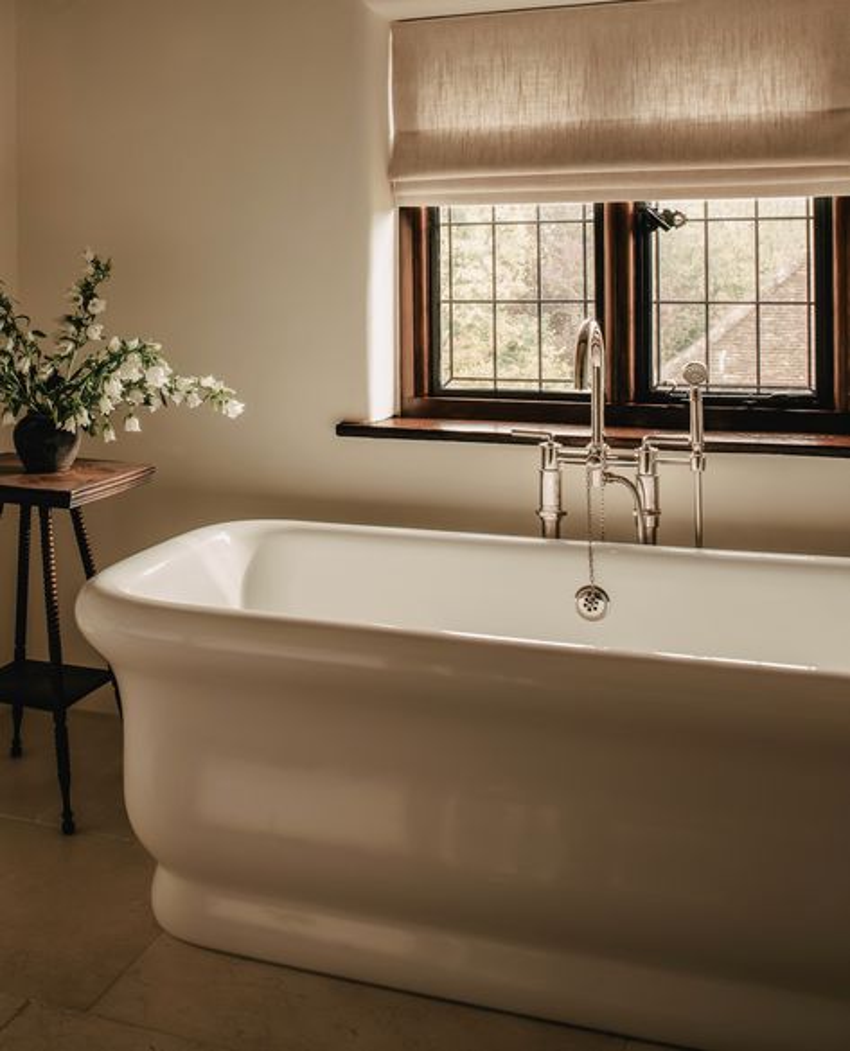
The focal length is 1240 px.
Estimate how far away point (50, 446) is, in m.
2.932
